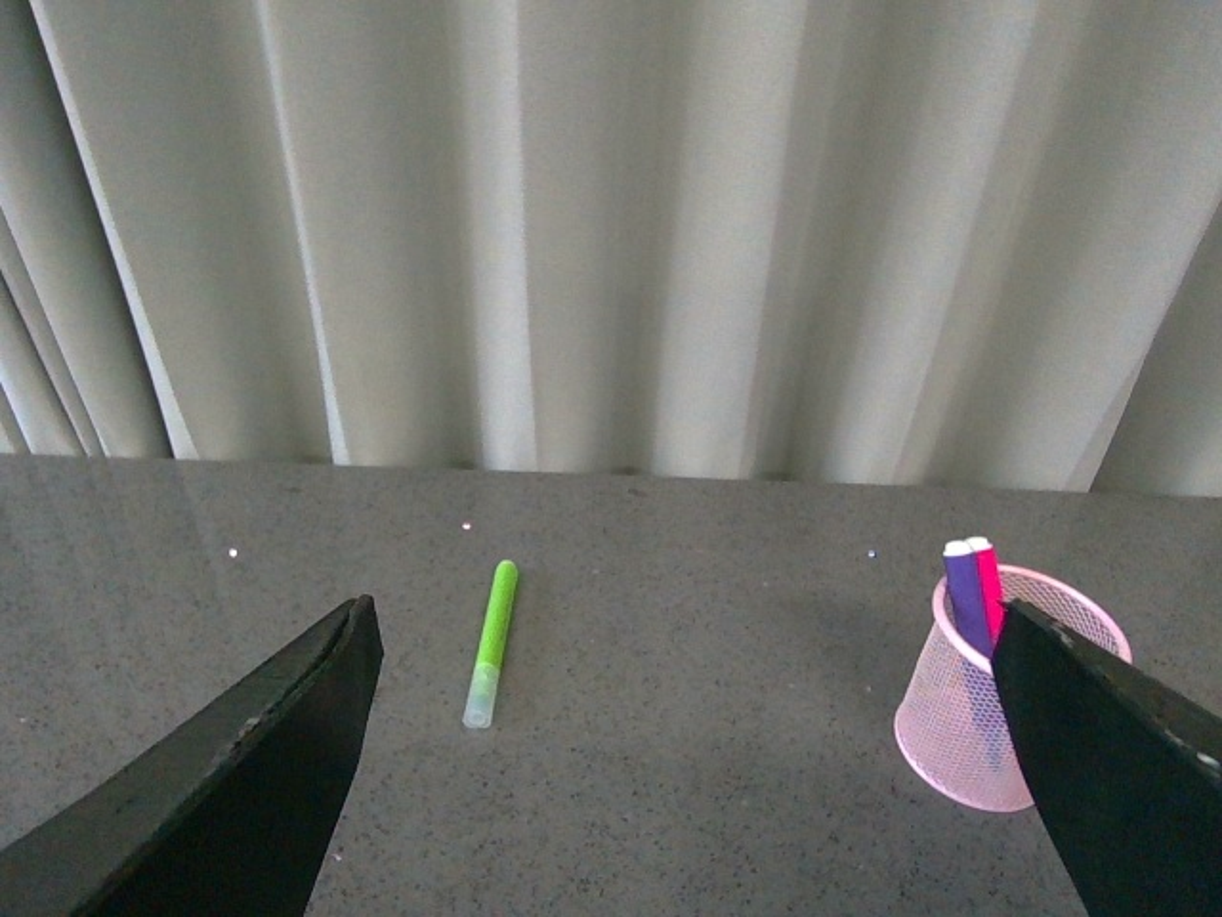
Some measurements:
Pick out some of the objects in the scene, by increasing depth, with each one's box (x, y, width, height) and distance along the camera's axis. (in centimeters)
1. pink marker: [966, 537, 38, 109], 37.8 cm
2. purple marker: [943, 541, 50, 118], 37.9 cm
3. green marker: [462, 560, 55, 168], 43.7 cm
4. white curtain: [0, 0, 1222, 495], 56.1 cm

